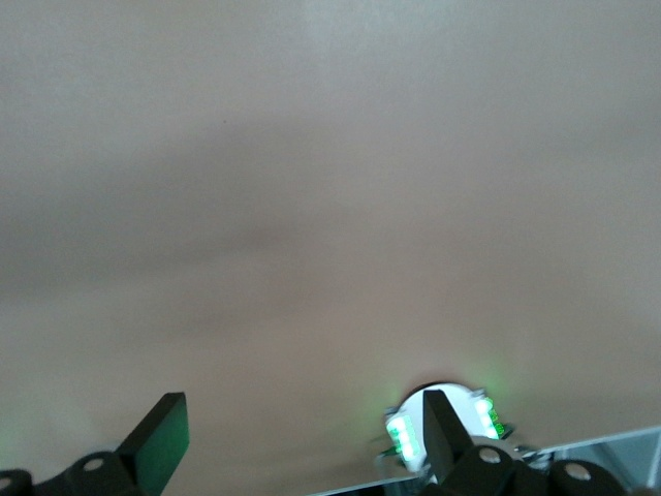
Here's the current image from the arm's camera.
From the lens, the spot at (x=426, y=124) is about 51.9 centimetres away.
Depth-wise, of the spot at (x=372, y=107) and the spot at (x=286, y=365), the nearer is the spot at (x=372, y=107).
Between the spot at (x=620, y=156) and the spot at (x=188, y=358), the one more in the foreground is the spot at (x=620, y=156).
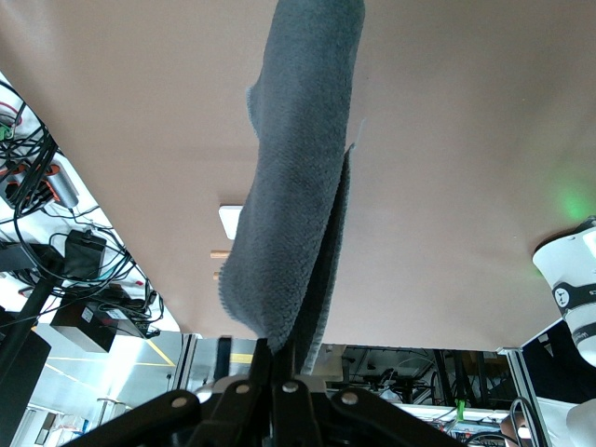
From the lens, the spot at (x=520, y=246) is about 76.0 centimetres away.
Depth-wise, of the spot at (x=576, y=314) and the spot at (x=314, y=25), the nearer is the spot at (x=314, y=25).
Between the spot at (x=382, y=139) and the spot at (x=532, y=266), the one more in the foreground is the spot at (x=382, y=139).
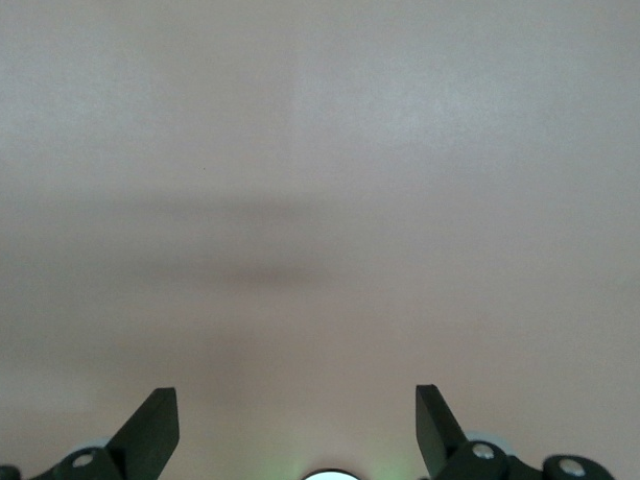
From the lens, the spot at (x=396, y=255) is about 60.3 centimetres away.
Between the spot at (x=113, y=309) and the spot at (x=333, y=115), the one more in the foreground is the spot at (x=333, y=115).
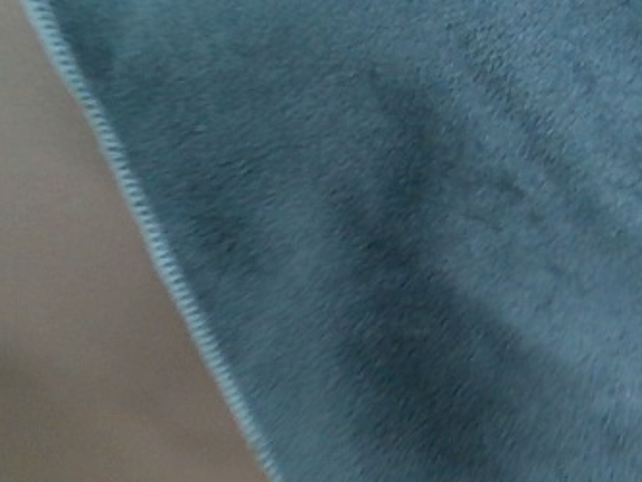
From the lens, the spot at (x=419, y=24) is about 20.3 centimetres away.
